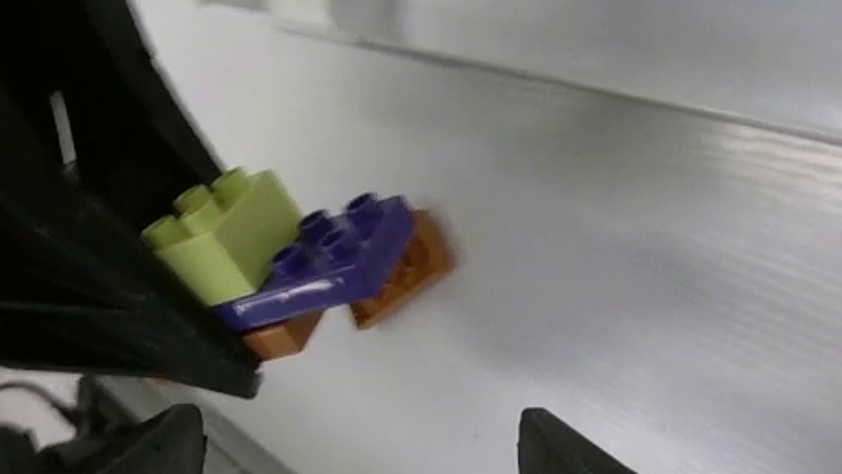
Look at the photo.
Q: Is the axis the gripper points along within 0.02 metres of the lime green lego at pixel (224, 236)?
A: nope
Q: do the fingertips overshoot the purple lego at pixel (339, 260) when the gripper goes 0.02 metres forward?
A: nope
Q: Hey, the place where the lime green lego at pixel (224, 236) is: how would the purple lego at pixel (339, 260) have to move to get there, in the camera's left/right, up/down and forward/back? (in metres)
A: 0.029 metres to the left, then 0.007 metres up, then 0.008 metres forward
